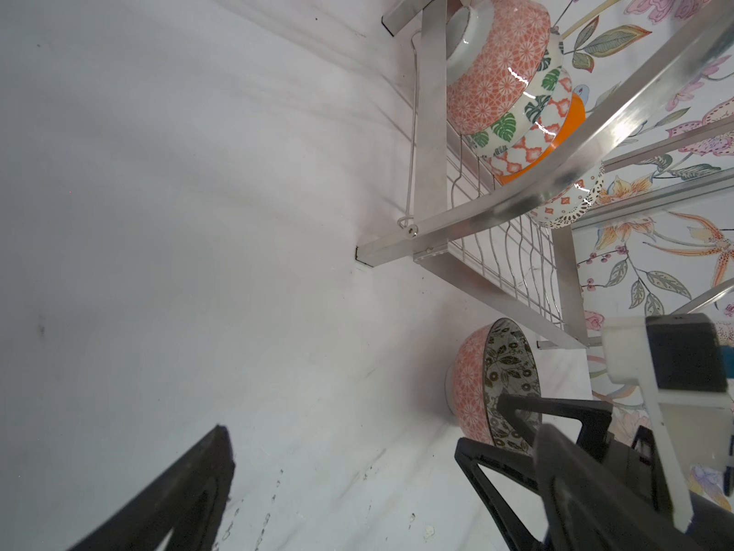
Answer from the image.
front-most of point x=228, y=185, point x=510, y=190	Point x=510, y=190
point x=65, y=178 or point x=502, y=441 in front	Point x=65, y=178
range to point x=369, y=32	0.310 m
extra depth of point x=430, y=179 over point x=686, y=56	0.114 m
